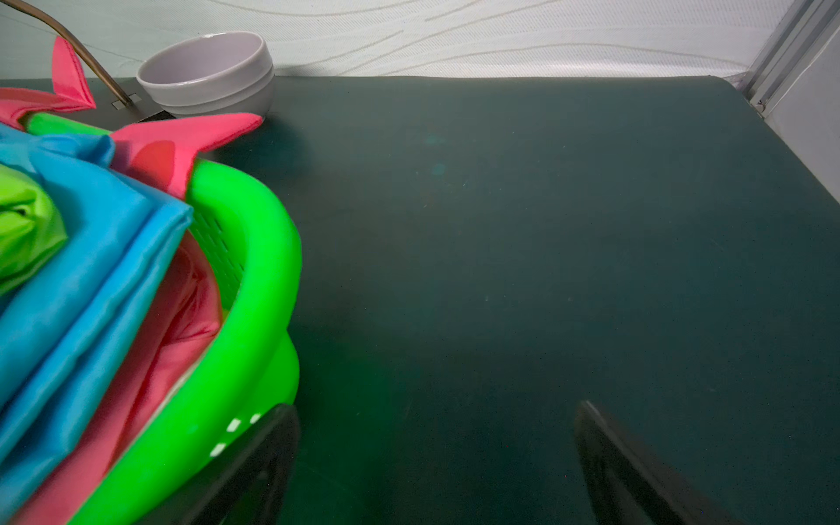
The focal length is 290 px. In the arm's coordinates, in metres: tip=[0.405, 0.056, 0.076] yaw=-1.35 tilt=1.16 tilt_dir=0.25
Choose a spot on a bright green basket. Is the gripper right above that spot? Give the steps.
Bright green basket: at (246, 374)
Spot straight below the gripper: (431, 459)
Offset right in the picture ≈ -0.043 m
Offset up in the picture ≈ 0.004 m
Picture right, in the arm's axes = (cos(yaw), sin(yaw)) = (cos(-1.35), sin(-1.35)) = (0.219, -0.976)
Picture up, in the arm's axes = (-sin(yaw), cos(yaw)) = (0.976, 0.219)
Move = offset right * picture right + offset up * picture up = -0.043 * (0.219, -0.976) + 0.004 * (0.976, 0.219) = (-0.006, 0.043) m
Target = tip + move = (0.405, 0.056) + (-0.006, 0.043) = (0.399, 0.099) m
Distance to move = sqrt((-0.006)^2 + 0.043^2) = 0.043 m
Lined up (within 0.02 m)? 0.043 >= 0.02, so no
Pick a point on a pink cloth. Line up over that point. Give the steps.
Pink cloth: at (138, 383)
Spot straight below the gripper: (431, 459)
Offset right in the picture ≈ -0.109 m
Offset up in the picture ≈ 0.014 m
Picture right, in the arm's axes = (cos(yaw), sin(yaw)) = (cos(-1.35), sin(-1.35)) = (0.219, -0.976)
Picture up, in the arm's axes = (-sin(yaw), cos(yaw)) = (0.976, 0.219)
Move = offset right * picture right + offset up * picture up = -0.109 * (0.219, -0.976) + 0.014 * (0.976, 0.219) = (-0.010, 0.109) m
Target = tip + move = (0.405, 0.056) + (-0.010, 0.109) = (0.395, 0.165) m
Distance to move = sqrt((-0.010)^2 + 0.109^2) = 0.109 m
Lined up to begin with (within 0.02 m)? 0.109 >= 0.02, so no
